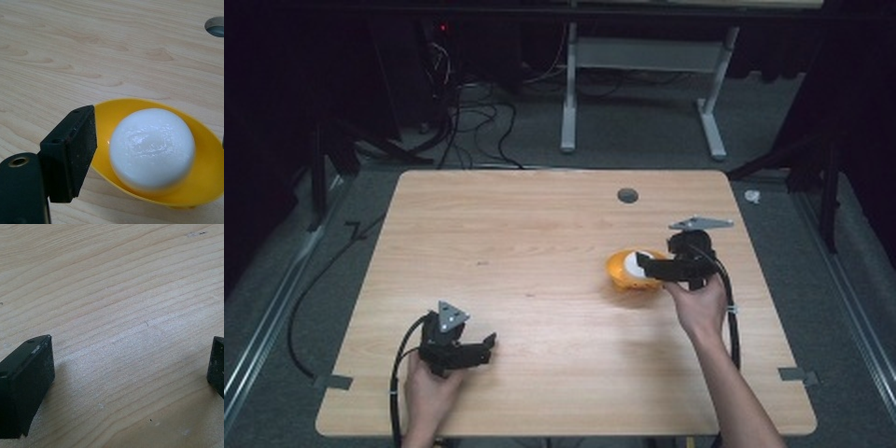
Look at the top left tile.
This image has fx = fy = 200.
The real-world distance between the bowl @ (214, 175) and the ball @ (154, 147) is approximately 5.0 cm.
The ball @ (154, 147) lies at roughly 14.6 cm from the camera.
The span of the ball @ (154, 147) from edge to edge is 6.1 cm.
